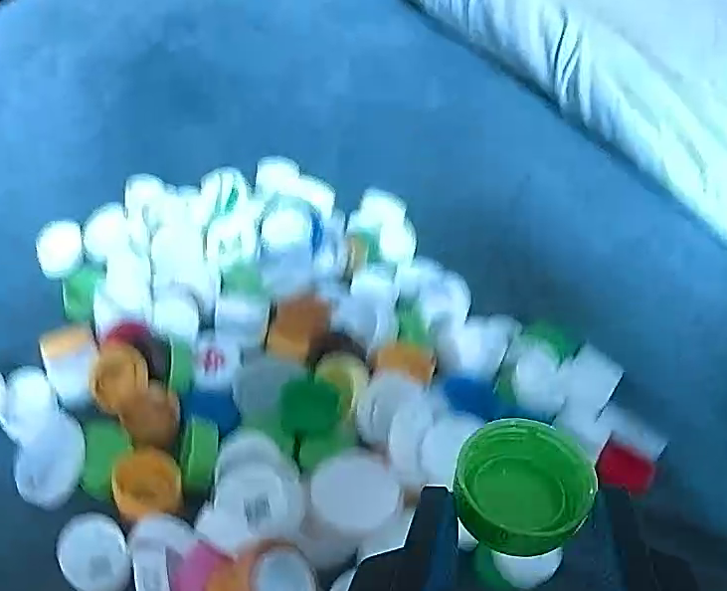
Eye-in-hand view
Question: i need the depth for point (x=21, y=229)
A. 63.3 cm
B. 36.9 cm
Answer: B

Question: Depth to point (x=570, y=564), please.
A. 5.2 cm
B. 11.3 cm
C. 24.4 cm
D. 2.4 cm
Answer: C

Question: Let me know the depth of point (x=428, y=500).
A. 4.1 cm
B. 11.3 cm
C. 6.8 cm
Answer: B

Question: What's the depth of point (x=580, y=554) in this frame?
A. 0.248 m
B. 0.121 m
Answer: A

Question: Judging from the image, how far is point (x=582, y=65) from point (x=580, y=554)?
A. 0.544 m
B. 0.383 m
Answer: A

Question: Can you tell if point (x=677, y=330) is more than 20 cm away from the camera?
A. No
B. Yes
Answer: B

